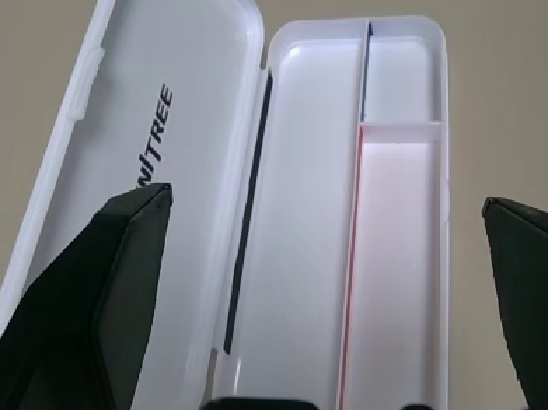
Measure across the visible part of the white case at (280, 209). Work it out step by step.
Actual size ≈ 15.4 cm
Edges: (52, 135), (449, 265)
Size in pixels = √((449 − 52)² + (265 − 135)²) = 418 px
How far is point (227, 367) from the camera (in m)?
0.221
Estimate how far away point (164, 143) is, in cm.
22.2
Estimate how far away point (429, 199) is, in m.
0.237
